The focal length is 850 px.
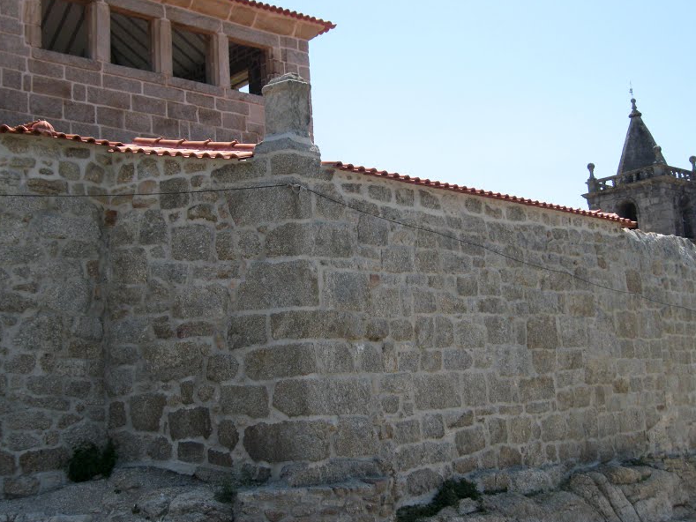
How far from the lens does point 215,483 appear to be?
7053mm

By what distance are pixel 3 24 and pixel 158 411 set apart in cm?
588

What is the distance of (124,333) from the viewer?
756cm

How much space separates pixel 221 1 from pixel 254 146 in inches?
205

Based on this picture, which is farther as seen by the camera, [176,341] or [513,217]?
[513,217]

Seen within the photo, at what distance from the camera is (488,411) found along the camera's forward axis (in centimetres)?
866

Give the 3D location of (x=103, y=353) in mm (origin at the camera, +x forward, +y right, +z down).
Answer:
(7605, -2181, 822)

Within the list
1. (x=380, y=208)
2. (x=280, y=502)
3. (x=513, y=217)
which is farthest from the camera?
(x=513, y=217)

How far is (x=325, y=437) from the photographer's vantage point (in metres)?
7.03

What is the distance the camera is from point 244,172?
745cm

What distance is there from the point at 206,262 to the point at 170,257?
336 millimetres

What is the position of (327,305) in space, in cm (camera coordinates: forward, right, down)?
(727, -17, 38)

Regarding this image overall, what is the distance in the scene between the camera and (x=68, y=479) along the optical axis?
7218 millimetres

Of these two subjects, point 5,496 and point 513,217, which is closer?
point 5,496

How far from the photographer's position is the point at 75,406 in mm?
7366

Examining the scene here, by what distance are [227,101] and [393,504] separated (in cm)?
703

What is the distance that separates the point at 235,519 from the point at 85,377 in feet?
6.27

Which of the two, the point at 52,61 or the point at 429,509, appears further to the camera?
the point at 52,61

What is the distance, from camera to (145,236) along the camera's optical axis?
757 cm

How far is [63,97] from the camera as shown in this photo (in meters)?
10.8

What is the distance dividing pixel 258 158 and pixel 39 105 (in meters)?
4.53

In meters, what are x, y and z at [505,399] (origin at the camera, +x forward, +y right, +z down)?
(8.87, 1.61, 1.43)

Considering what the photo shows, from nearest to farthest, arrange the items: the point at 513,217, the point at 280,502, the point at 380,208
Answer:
the point at 280,502, the point at 380,208, the point at 513,217
